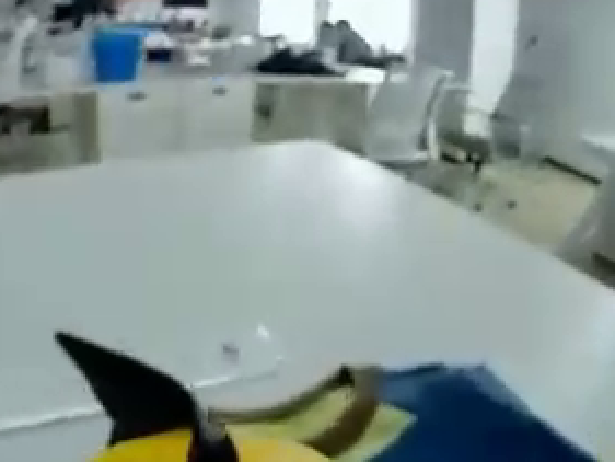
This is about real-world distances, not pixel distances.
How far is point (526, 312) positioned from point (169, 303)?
373 millimetres

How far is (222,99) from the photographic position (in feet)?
7.338

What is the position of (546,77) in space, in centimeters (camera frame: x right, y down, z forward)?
(250.7, -151.3, 412.5)

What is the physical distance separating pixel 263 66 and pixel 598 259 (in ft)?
7.330

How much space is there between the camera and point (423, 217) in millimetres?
683

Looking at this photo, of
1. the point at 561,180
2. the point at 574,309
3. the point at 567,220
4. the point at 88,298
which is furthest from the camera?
the point at 561,180

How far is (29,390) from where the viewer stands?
11.16 inches

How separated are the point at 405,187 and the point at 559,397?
1.683ft

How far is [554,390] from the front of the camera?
1.145 feet

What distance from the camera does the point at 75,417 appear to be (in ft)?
0.892

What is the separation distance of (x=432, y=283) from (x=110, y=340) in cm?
33.6

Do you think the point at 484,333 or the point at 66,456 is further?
the point at 484,333

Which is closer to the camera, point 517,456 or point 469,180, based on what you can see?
point 517,456

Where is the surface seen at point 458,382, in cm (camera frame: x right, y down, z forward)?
(12.3, 11.6, 34.0)

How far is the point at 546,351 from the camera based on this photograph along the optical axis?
1.311 feet

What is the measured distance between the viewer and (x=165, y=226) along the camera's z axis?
0.567 metres

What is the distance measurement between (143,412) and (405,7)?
5497 millimetres

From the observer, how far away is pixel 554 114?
4152 millimetres

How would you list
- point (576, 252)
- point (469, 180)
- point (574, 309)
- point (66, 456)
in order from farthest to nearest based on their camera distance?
1. point (469, 180)
2. point (576, 252)
3. point (574, 309)
4. point (66, 456)

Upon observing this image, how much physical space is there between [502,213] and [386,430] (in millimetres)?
2972

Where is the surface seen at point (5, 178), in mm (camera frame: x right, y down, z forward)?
(-528, -97, 693)

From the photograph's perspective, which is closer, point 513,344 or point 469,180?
point 513,344

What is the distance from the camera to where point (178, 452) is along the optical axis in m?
0.094
